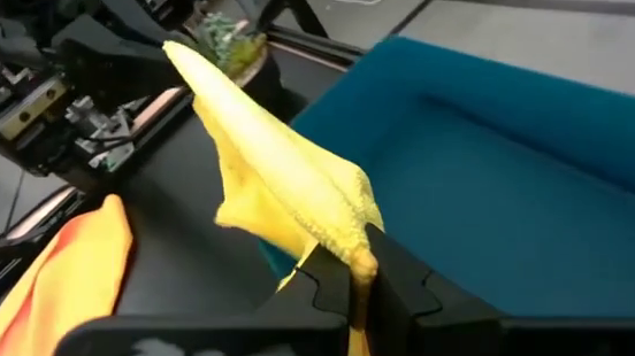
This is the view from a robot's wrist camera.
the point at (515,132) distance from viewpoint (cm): 24
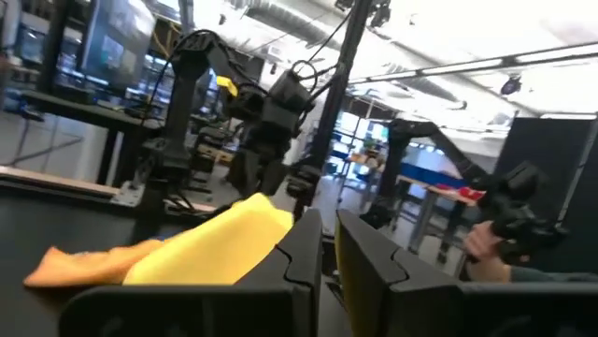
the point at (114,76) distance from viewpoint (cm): 136
